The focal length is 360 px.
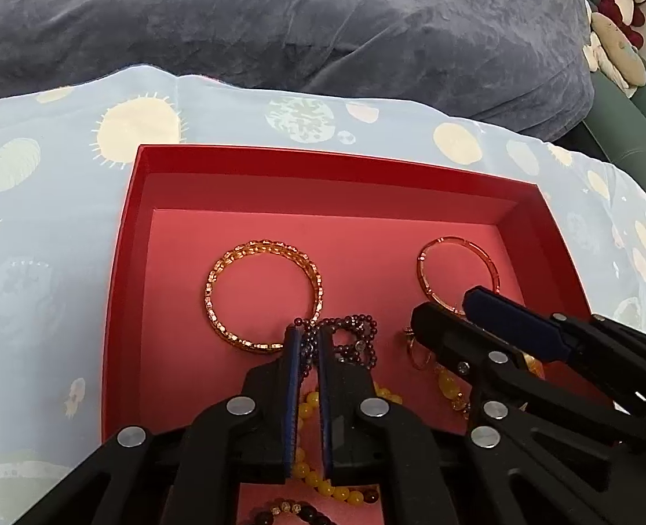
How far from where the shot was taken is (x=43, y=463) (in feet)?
0.340

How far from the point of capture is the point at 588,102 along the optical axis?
32.27 inches

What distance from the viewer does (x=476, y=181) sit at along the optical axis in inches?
7.77

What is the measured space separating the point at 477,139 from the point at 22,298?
36.7 cm

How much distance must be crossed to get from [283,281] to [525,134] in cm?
102.1

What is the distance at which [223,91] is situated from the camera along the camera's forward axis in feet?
0.778

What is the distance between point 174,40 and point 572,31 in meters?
1.198

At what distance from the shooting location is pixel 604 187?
363mm

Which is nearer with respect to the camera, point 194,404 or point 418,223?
point 194,404

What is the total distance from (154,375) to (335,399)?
0.315 ft

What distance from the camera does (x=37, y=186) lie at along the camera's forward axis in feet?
0.536

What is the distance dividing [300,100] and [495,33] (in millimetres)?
759

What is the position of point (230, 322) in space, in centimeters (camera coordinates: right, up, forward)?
(-4.3, -2.9, 16.3)

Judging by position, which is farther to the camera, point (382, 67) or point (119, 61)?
point (382, 67)

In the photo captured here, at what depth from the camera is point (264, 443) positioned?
0.237 ft

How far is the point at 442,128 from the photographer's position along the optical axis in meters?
0.286

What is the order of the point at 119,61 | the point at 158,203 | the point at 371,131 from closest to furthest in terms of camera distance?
the point at 158,203
the point at 371,131
the point at 119,61

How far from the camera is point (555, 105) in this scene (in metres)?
0.808

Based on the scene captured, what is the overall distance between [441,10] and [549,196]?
604 mm

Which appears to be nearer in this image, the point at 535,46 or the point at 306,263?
the point at 306,263

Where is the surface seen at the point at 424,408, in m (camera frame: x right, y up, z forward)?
(0.052, -0.075, 0.167)

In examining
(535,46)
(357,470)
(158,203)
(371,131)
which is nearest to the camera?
(357,470)

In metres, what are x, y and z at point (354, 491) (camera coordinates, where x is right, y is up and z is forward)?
(0.015, -0.103, 0.136)
